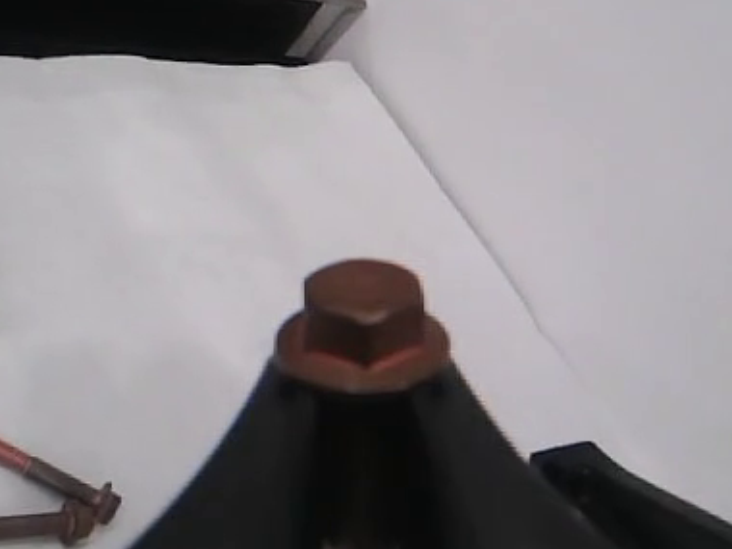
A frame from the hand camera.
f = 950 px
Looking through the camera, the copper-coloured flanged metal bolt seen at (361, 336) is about 10.2 centimeters away.
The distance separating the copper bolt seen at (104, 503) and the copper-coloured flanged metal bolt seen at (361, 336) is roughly 35.9 centimeters.
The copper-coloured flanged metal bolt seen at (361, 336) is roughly 1.8 centimeters across.
